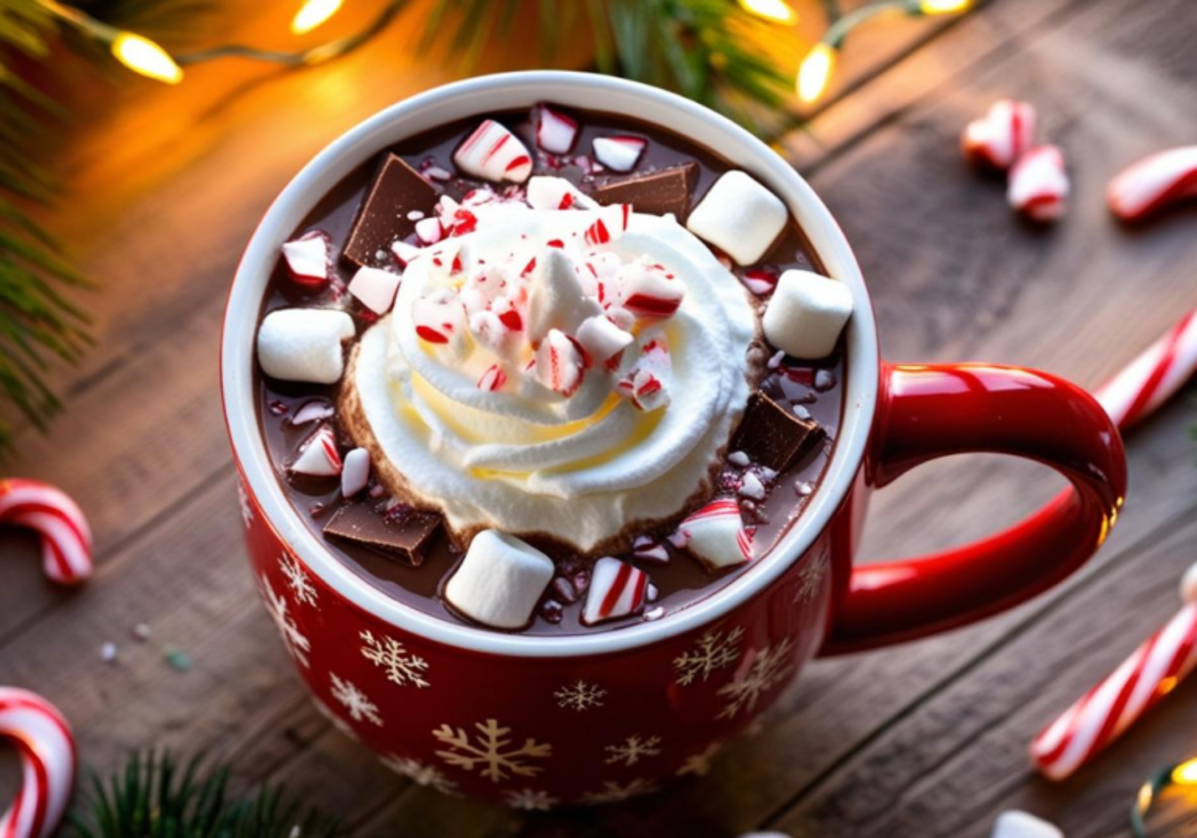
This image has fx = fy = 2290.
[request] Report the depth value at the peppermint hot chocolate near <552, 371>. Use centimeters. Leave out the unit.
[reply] 32.4
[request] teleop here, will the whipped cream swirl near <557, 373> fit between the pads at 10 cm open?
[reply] Yes
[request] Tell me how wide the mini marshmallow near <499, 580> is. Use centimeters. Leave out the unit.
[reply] 1.4
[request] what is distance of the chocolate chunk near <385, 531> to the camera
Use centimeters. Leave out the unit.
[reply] 33.3
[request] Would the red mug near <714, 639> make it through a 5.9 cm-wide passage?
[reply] No
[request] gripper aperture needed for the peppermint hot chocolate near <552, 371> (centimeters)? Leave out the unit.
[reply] 8.6
